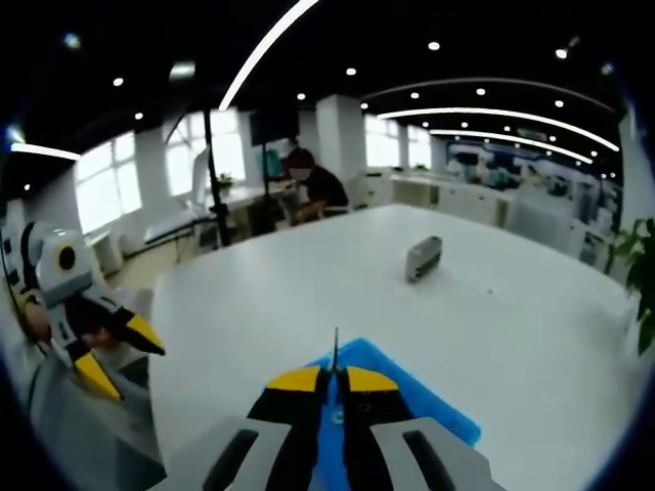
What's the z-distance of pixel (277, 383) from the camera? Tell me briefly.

Pixel (277, 383) has a depth from the camera of 0.081 m.

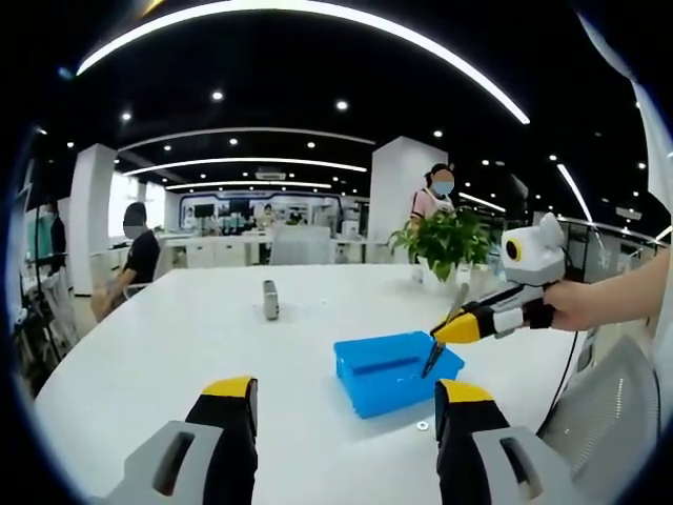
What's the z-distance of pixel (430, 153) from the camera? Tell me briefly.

Pixel (430, 153) has a depth from the camera of 2.974 m.

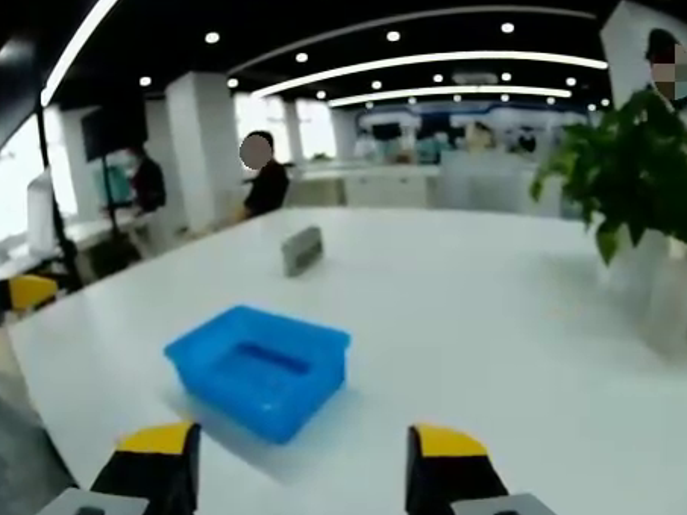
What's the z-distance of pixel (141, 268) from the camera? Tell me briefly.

Pixel (141, 268) has a depth from the camera of 0.757 m.

